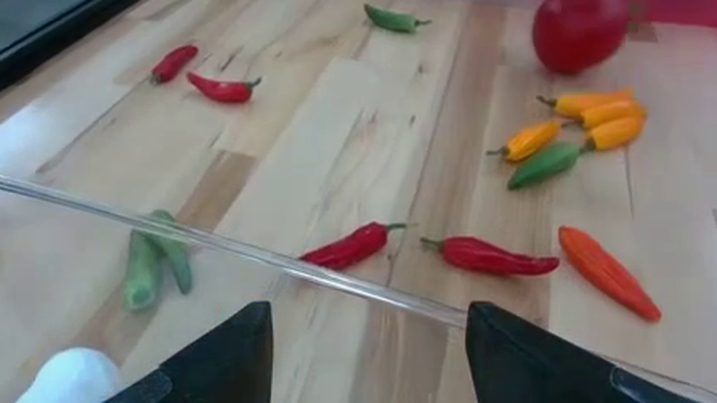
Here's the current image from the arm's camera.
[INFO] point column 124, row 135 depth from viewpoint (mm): 345
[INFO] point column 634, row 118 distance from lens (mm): 358
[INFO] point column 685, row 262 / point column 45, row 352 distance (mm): 312
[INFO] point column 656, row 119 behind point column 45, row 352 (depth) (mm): 165
